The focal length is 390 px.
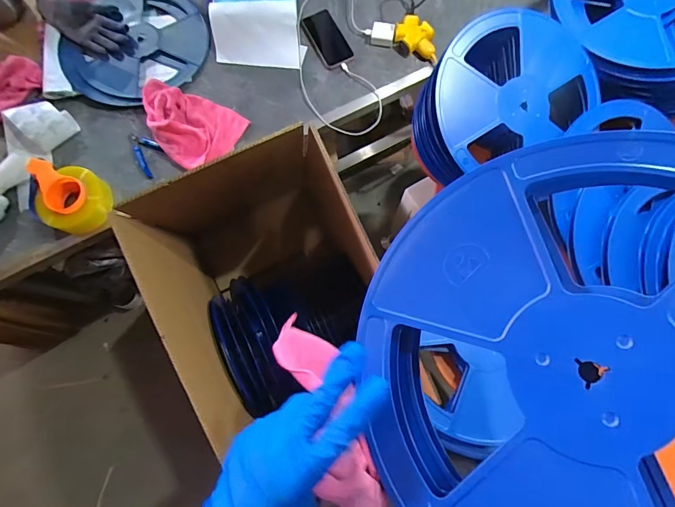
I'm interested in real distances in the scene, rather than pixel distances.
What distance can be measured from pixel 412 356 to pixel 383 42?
84.8cm

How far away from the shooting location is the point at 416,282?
1.059 ft

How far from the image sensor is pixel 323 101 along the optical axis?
90.8 cm

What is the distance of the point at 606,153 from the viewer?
26.9 cm

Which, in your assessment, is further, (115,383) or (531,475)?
(115,383)

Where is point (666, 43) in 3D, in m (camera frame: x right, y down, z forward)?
(0.580, -0.369, 0.685)

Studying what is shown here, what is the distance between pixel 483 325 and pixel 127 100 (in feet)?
3.025

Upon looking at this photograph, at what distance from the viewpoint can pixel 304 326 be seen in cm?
87.2

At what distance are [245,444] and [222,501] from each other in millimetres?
41

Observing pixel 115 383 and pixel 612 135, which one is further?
pixel 115 383

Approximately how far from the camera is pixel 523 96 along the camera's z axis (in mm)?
663

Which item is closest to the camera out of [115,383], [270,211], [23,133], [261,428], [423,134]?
[261,428]

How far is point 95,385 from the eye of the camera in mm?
1242

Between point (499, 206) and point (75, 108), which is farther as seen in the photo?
point (75, 108)

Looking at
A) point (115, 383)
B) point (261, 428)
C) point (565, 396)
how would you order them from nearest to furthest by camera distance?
point (565, 396), point (261, 428), point (115, 383)

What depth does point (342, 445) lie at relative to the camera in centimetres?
26.6

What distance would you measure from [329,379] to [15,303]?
3.426 feet

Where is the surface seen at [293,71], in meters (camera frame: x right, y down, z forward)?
(-0.105, -0.432, 0.925)

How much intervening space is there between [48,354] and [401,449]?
1.385m

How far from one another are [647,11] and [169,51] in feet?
3.231

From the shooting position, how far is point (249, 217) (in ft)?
4.080

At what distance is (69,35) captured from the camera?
35.31 inches

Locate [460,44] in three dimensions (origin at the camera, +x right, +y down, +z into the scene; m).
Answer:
(0.201, -0.343, 0.638)
